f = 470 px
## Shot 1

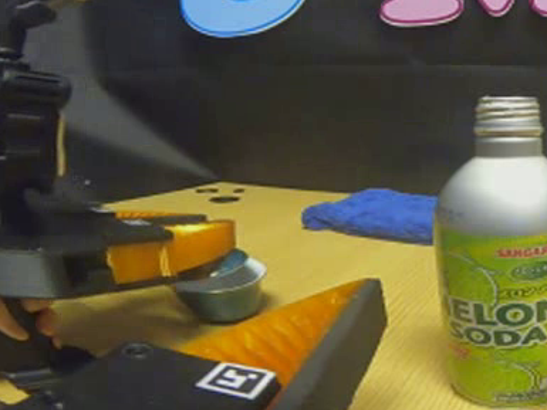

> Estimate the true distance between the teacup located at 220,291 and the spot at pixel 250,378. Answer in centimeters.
23.6 cm
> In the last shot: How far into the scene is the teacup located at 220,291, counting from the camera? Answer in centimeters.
33.5 cm
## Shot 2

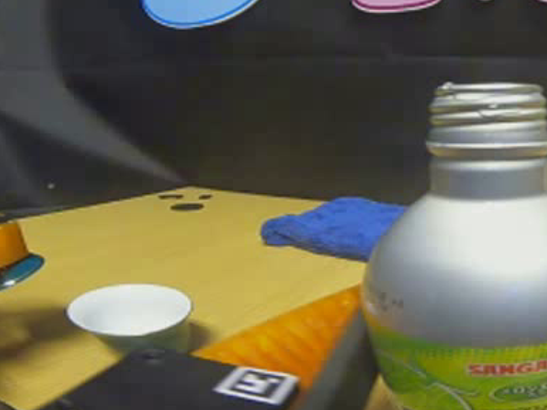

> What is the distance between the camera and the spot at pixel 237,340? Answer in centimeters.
13.1 cm
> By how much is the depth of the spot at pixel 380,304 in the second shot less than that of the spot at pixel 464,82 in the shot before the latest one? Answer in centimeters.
46.6 cm
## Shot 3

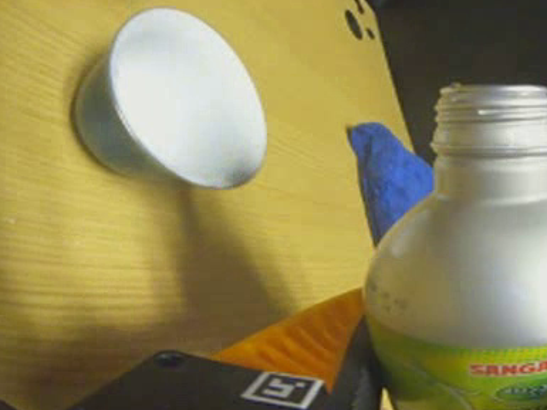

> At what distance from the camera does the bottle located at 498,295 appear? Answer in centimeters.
8.6 cm
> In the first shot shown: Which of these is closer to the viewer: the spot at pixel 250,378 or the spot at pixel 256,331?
the spot at pixel 250,378
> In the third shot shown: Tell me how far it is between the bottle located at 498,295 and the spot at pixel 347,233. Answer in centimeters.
26.2 cm
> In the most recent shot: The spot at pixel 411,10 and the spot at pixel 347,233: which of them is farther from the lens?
the spot at pixel 411,10
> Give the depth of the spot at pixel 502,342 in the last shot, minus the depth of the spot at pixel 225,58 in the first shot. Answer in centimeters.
-65.4 cm
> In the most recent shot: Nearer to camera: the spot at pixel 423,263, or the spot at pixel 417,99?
the spot at pixel 423,263
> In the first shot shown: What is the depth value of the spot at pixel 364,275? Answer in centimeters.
43.8 cm
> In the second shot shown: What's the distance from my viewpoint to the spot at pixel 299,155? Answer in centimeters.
66.5 cm
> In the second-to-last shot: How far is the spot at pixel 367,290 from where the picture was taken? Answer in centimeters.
12.0 cm
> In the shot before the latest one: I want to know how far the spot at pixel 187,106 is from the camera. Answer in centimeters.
71.7 cm
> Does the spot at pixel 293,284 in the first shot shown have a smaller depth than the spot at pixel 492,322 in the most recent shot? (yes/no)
no
